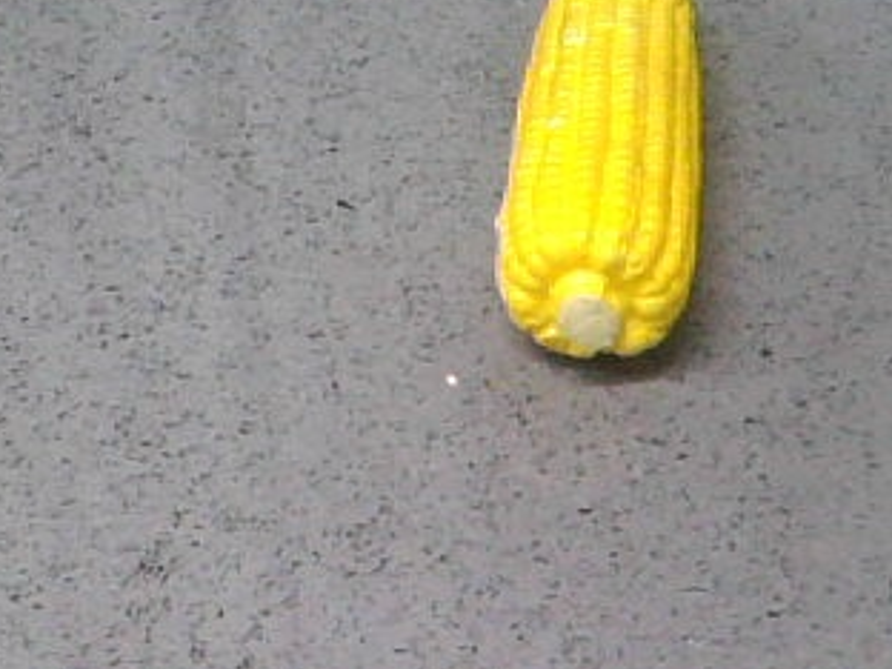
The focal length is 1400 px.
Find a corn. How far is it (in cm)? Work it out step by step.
Position in the image: (601, 207)
Edges: (516, 129), (699, 137)
Apparent size = √((699 − 516)² + (137 − 129)²) = 183 px
Physical size ≈ 4.8 cm
Distance from the camera = focal length × physical size / apparent size = 1400 × 4.8 / 183 = 36.7 cm
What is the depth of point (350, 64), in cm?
44.8
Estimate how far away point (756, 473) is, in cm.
34.6
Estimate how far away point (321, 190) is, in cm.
41.2
